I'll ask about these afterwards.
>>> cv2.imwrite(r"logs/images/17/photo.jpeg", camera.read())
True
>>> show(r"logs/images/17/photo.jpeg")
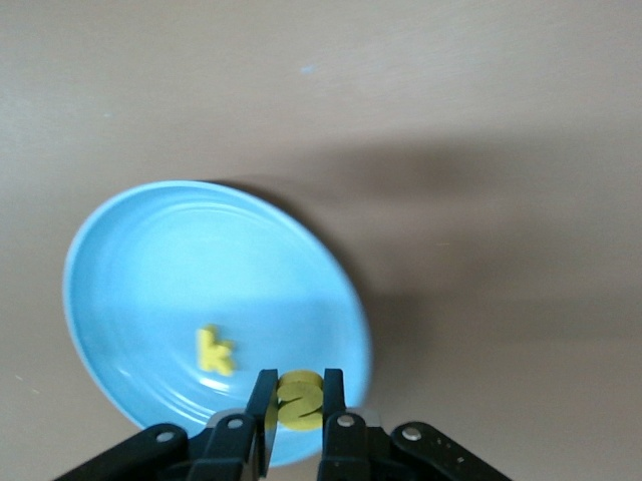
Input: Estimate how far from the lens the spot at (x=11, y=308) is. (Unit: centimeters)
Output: The depth is 29.8 centimeters.
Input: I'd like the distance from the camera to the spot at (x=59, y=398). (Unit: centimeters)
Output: Around 32.0 centimeters.
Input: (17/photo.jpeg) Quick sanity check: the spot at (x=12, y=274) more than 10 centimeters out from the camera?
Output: yes
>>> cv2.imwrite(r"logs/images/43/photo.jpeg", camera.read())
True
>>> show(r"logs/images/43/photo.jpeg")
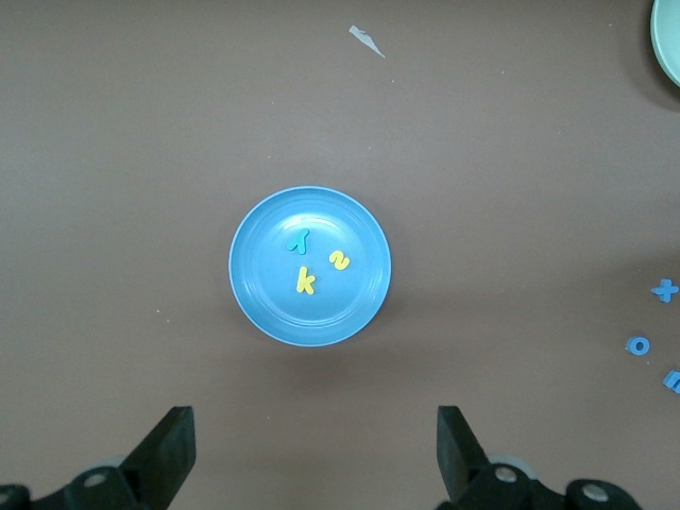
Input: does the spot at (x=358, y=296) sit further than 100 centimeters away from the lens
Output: no
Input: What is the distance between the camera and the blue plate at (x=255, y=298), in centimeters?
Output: It's 51.7 centimeters away.
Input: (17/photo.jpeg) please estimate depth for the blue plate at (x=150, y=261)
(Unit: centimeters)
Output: I'd estimate 24.6 centimeters.
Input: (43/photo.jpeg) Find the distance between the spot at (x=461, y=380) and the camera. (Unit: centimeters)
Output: 54.0 centimeters, roughly.
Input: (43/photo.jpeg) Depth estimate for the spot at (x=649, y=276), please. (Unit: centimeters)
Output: 52.4 centimeters.
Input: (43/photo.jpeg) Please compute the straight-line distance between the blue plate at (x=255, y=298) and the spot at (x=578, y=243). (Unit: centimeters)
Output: That's roughly 41.5 centimeters.
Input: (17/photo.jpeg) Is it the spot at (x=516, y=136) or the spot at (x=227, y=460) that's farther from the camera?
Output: The spot at (x=516, y=136) is farther.
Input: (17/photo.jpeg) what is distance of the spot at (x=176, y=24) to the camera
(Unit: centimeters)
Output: That's 20.4 centimeters.
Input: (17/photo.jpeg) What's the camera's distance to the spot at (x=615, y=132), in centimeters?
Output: The depth is 17.8 centimeters.
